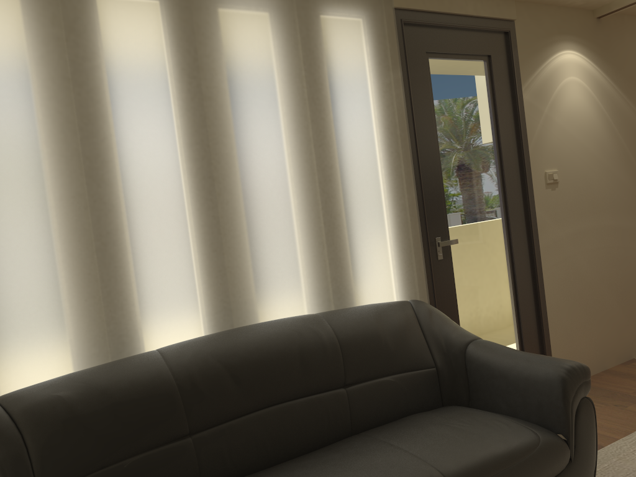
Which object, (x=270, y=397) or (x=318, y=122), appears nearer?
(x=270, y=397)

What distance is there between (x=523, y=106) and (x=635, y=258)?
5.20 feet

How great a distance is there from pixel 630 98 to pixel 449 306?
2.40m

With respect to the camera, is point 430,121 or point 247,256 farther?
point 430,121

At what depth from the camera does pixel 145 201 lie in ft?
7.75

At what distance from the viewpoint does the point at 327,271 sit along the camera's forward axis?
281 centimetres

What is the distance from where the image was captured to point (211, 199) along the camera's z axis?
2509mm

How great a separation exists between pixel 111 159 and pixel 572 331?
316 centimetres

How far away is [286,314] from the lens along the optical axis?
2.68 m

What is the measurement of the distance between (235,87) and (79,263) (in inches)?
41.7

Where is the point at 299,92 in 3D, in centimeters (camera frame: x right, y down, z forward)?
(-9, -73, 276)

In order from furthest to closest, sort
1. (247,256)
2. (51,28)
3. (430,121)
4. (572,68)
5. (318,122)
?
(572,68)
(430,121)
(318,122)
(247,256)
(51,28)

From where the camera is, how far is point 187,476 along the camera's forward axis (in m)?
1.96

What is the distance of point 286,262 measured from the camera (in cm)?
269

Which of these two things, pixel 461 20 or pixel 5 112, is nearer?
pixel 5 112

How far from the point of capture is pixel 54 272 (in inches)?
85.8

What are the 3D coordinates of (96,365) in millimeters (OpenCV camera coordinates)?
(-902, 517, 2244)

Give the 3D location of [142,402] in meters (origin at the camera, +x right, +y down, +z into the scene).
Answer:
(-0.62, 0.58, 1.94)

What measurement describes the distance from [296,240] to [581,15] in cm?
285

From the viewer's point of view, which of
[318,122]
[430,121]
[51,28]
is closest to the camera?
[51,28]

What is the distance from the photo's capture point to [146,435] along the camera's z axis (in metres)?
1.92

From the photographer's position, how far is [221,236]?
253 centimetres

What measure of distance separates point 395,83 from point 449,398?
5.56 ft
